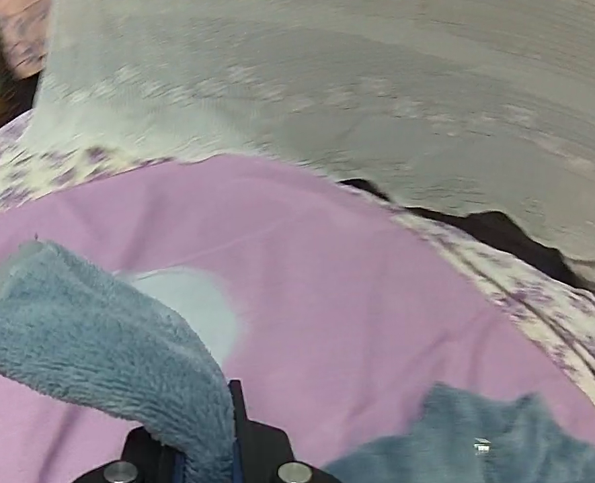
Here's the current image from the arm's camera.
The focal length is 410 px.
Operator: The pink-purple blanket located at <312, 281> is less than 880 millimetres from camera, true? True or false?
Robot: true
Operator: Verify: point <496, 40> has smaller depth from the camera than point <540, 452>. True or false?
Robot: false
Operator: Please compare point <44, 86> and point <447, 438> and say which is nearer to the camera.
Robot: point <447, 438>
